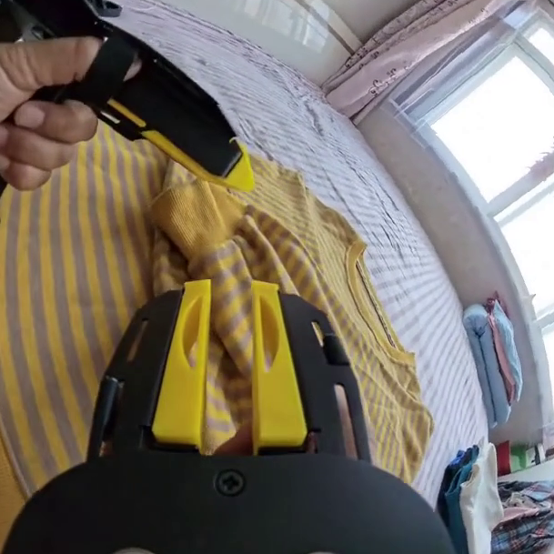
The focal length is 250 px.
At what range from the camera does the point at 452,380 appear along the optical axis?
2.705 ft

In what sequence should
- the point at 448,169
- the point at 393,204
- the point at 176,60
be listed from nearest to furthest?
1. the point at 176,60
2. the point at 393,204
3. the point at 448,169

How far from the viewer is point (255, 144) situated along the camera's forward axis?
58.8cm

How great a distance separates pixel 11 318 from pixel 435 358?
1.000m

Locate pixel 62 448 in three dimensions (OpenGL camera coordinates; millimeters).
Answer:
(-150, -126, -112)

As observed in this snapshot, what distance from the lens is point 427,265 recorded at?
124.5cm

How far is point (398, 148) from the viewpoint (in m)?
1.988

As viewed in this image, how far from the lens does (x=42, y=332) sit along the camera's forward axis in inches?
5.54

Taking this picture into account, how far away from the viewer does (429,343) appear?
0.758m

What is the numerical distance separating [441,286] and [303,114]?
117.7 centimetres

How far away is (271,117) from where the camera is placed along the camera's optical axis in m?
0.776

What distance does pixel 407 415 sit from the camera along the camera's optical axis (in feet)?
1.534

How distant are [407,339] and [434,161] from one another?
191.3cm

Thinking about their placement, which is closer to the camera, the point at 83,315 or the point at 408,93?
the point at 83,315

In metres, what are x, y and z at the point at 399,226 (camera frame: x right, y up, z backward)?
(0.599, 0.241, -1.161)

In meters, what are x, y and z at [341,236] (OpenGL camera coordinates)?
(0.147, 0.090, -0.569)

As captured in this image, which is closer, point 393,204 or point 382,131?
point 393,204

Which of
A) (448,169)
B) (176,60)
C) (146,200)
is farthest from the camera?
(448,169)

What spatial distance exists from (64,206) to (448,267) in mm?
2362

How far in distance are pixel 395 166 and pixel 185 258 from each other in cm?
232.9

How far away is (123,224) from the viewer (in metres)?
0.238

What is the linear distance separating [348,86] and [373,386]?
2414 millimetres

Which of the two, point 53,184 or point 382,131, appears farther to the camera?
point 382,131
